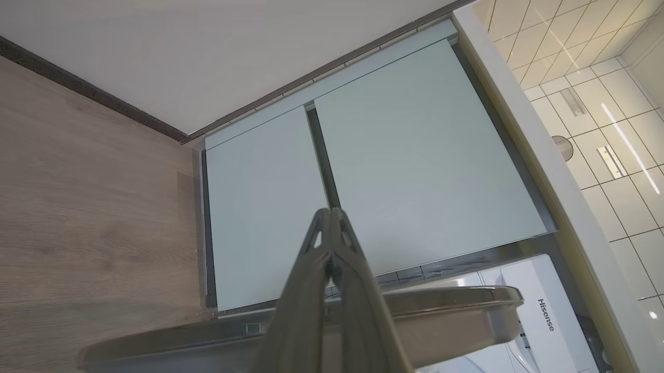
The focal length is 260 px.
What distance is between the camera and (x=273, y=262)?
24.59 inches

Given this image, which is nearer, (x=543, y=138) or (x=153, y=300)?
(x=543, y=138)

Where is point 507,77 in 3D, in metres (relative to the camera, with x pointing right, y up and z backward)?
(0.381, 0.225, -0.539)

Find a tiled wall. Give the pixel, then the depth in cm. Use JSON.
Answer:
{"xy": [596, 103], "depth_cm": 89.4}

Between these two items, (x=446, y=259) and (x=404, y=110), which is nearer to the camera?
(x=446, y=259)

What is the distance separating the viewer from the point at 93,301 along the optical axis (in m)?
0.490

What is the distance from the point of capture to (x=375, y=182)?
58.9 cm

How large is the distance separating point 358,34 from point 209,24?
363mm

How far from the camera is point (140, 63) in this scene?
1.967 feet

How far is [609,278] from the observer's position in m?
0.380

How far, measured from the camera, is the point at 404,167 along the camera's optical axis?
1.886ft

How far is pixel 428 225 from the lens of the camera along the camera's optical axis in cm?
52.2

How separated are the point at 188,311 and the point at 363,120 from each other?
68.4 cm

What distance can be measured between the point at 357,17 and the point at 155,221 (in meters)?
0.759

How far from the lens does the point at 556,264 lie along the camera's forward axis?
43.4cm

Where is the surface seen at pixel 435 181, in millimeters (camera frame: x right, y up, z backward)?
(222, -3, -541)

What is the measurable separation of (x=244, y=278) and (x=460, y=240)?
0.517 m
